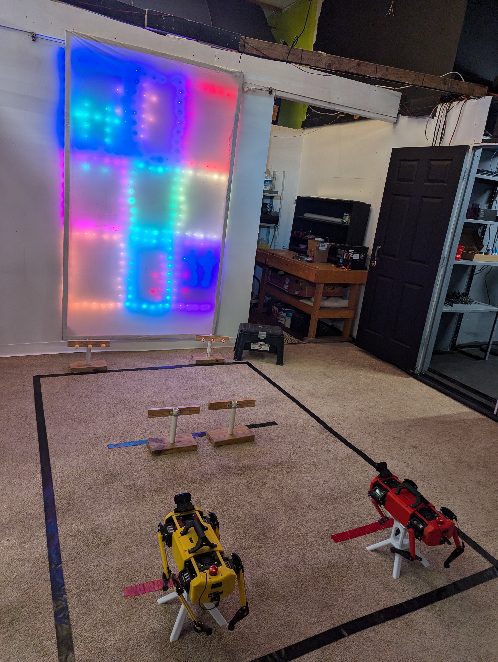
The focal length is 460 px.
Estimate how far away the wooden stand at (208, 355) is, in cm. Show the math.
Endpoints: (195, 340), (228, 340)
Real size ≈ 31.1 cm
Size in pixels = 228 − 195 = 33 px
Depth = focal length × real size / size in pixels = 460 × 31.1 / 33 = 433.5 cm
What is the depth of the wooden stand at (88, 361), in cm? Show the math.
Endpoints: (67, 346), (110, 346)
Real size ≈ 34.6 cm
Size in pixels = 110 − 67 = 43 px
Depth = focal length × real size / size in pixels = 460 × 34.6 / 43 = 370.1 cm
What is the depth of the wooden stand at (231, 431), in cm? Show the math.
Endpoints: (206, 434), (254, 435)
Real size ≈ 30.2 cm
Size in pixels = √((254 − 206)² + (435 − 434)²) = 48 px
Depth = focal length × real size / size in pixels = 460 × 30.2 / 48 = 289.4 cm
